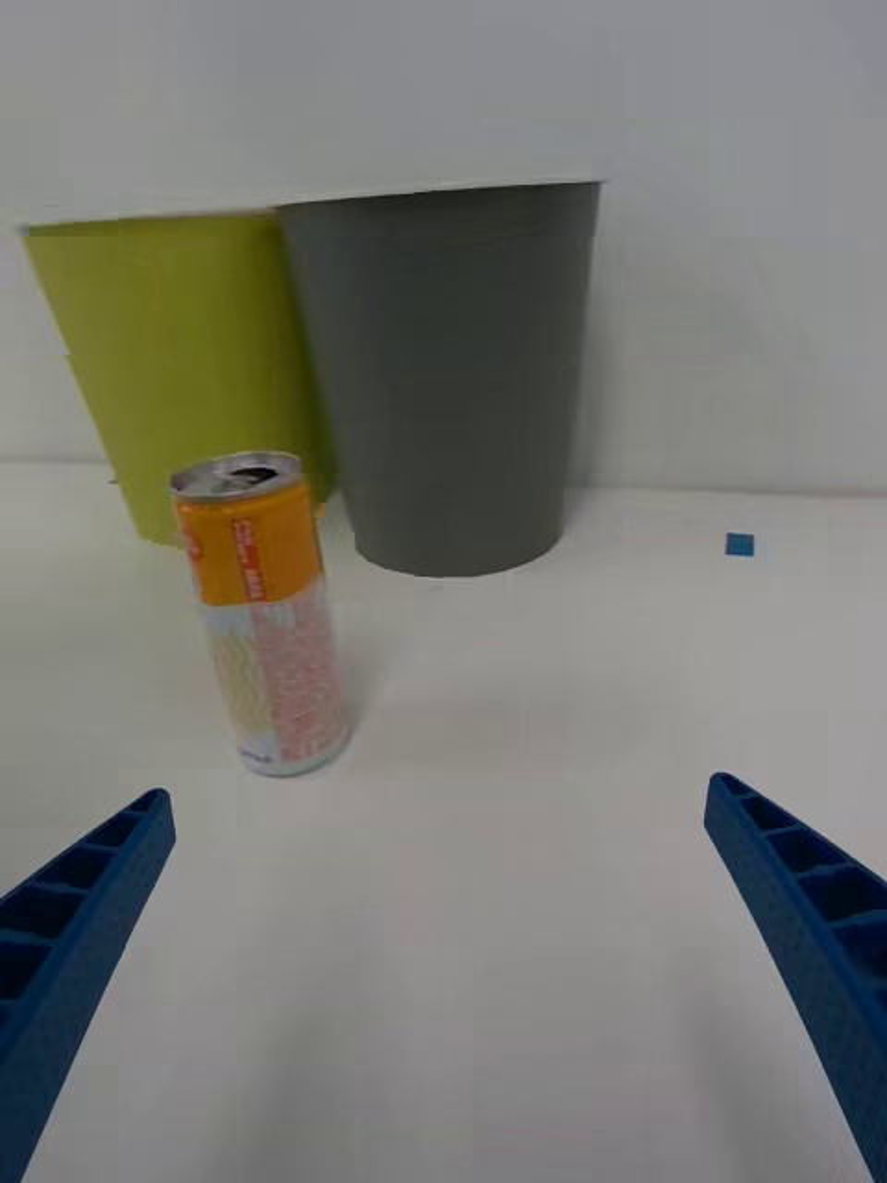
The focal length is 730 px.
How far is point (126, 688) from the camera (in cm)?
38.8
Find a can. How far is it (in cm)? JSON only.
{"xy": [270, 620], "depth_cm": 27.9}
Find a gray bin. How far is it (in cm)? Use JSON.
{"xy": [453, 372], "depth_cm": 41.0}
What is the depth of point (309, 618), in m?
0.290
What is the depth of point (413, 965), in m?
0.233
